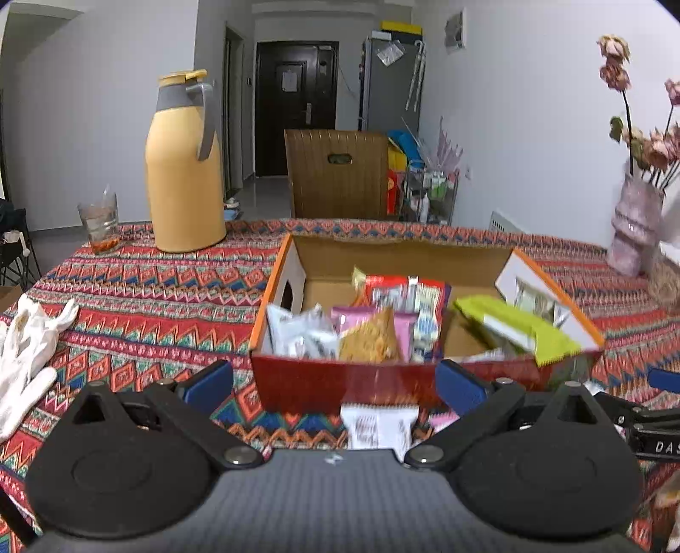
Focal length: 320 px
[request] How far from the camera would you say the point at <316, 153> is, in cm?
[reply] roughly 107.8 centimeters
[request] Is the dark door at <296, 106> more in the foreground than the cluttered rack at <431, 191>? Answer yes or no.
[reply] no
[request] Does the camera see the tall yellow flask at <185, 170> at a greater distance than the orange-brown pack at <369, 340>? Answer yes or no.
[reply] yes
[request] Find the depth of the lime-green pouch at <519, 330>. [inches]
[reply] roughly 9.8 inches
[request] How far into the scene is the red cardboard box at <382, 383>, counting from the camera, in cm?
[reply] roughly 22.3 centimeters
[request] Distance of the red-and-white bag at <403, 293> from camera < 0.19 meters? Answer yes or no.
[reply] no
